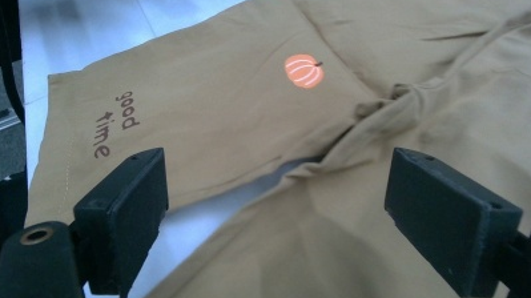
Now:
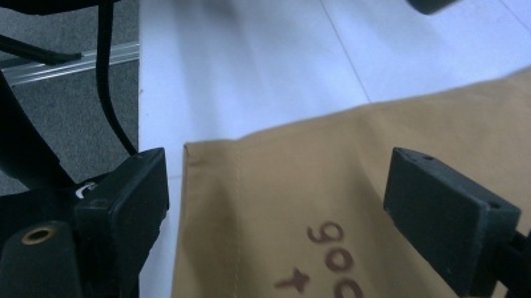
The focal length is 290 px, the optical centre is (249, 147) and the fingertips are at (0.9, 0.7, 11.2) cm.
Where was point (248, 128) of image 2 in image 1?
[87, 63]
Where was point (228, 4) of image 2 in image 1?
[75, 7]
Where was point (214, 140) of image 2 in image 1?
[66, 72]
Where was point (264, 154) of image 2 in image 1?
[95, 73]
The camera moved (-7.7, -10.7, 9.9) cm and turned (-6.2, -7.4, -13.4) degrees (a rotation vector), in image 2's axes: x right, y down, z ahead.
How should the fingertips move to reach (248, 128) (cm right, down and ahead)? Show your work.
Match in image 1: (87, 63)
Lens distortion: small
With the camera's turn undone = (87, 63) rotated by (6.2, 7.4, 13.4) degrees = (154, 3)
Shift in y = 3 − 128 = -125 px
Pixels from centre = 3 − 147 = -144 px
Depth = (focal length × move down − pixels from centre × move ahead) / shift = (290 × (-10.7) − (-144) × 9.9) / (-125) = (-3103 − (-1425.6)) / (-125) = -1677.4 / (-125) = 13.4 cm
Right of the camera = (x − centre x) × depth / focal length = (248 − 249) × 13.4 / 290 = 0.0 cm
Down from the camera = (y − centre y) × depth / focal length = (128 − 147) × 13.4 / 290 = -0.9 cm
Offset = (right, down, depth) − fingertips = (0.0, -0.9, 13.4) − (0.9, 0.7, 11.2) = (-0.9, -1.6, 2.2) cm
Between the fingers? no
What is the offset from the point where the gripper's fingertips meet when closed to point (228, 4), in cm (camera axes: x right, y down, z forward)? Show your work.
Match in image 1: (75, 7)
Lens distortion: small
With the camera's turn undone = (75, 7) rotated by (6.2, 7.4, 13.4) degrees = (153, -57)
Shift in x = 153 − 228 = -75 px
Pixels from centre = 153 − 249 = -96 px
Depth = (focal length × move right − pixels from centre × move ahead) / shift = (290 × (-7.7) − (-96) × 9.9) / (-75) = (-2233 − (-950.4)) / (-75) = -1282.6 / (-75) = 17.1 cm
Right of the camera = (x − centre x) × depth / focal length = (228 − 249) × 17.1 / 290 = -1.2 cm
Down from the camera = (y − centre y) × depth / focal length = (4 − 147) × 17.1 / 290 = -8.4 cm
Offset = (right, down, depth) − fingertips = (-1.2, -8.4, 17.1) − (0.9, 0.7, 11.2) = (-2.1, -9.1, 5.9) cm
Between the fingers? no
